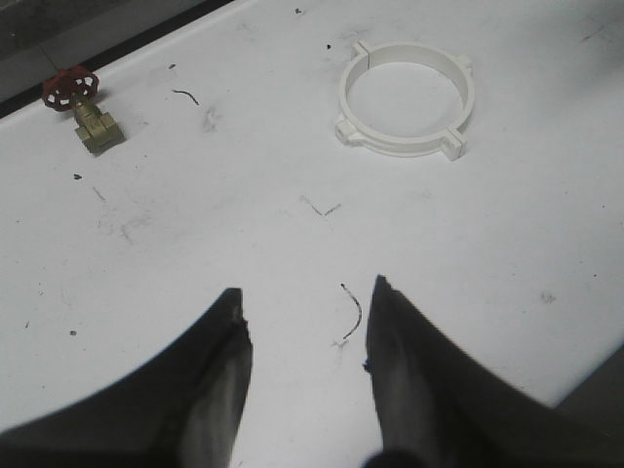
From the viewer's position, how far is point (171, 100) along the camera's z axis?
46.6 cm

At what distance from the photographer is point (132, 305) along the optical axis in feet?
1.209

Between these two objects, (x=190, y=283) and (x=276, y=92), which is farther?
(x=276, y=92)

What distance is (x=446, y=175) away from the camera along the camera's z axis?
1.334 feet

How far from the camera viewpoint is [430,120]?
0.436 metres

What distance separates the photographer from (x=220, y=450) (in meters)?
0.090

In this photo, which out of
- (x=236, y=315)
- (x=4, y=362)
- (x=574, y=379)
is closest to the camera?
(x=236, y=315)

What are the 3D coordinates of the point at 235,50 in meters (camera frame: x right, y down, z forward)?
(-0.080, -0.167, 0.495)

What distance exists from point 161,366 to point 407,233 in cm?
31.7

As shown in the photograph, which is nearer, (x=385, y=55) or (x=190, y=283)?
(x=190, y=283)

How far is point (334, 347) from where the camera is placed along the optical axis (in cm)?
34.4

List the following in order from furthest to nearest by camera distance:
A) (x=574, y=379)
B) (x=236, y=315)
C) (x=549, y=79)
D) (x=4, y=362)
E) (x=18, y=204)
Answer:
(x=549, y=79), (x=18, y=204), (x=4, y=362), (x=574, y=379), (x=236, y=315)

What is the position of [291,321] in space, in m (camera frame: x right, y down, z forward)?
(-0.016, 0.081, 0.355)

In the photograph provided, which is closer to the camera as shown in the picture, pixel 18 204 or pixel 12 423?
pixel 12 423

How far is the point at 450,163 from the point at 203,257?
0.223 meters

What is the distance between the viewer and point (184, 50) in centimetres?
49.8

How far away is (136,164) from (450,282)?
0.289 meters

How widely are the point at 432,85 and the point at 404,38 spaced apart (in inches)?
2.68

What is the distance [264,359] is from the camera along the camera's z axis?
34.3 cm

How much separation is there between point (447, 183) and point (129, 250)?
268mm

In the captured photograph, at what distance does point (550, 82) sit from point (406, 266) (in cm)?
23.5

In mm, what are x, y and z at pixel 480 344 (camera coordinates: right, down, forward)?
(117, 93, 338)

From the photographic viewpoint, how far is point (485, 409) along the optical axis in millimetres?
70
